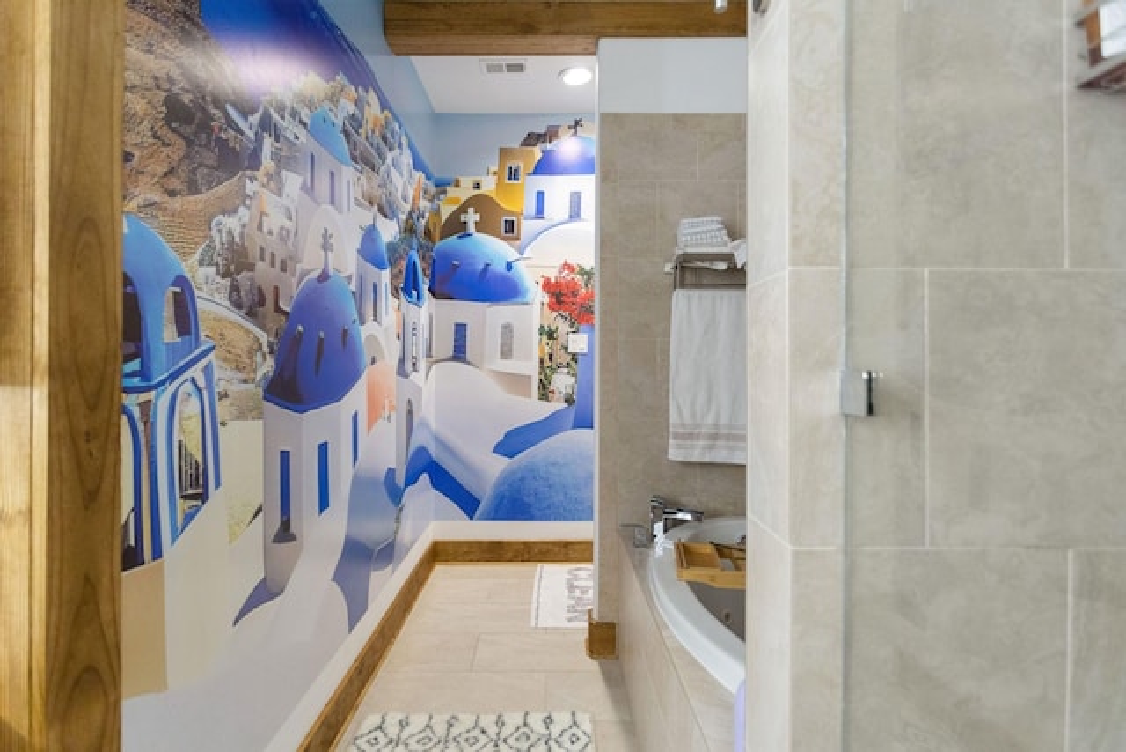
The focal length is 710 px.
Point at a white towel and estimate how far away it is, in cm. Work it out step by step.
Location: (708, 376)
Edges: (708, 289), (708, 460)
Span in the image = 460 − 289 = 171 px
Physical span ≈ 57.7 cm
Distance = focal length × physical span / span in the image = 710 × 57.7 / 171 = 239.6 cm
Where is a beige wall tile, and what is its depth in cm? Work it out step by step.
Location: (815, 407)
Edges: (811, 270), (815, 545)
Span in the image = √((815 − 811)² + (545 − 270)²) = 275 px
Physical span ≈ 34.3 cm
Distance = focal length × physical span / span in the image = 710 × 34.3 / 275 = 88.6 cm
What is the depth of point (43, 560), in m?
0.962
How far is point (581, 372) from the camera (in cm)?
343.9
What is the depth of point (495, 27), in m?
2.552
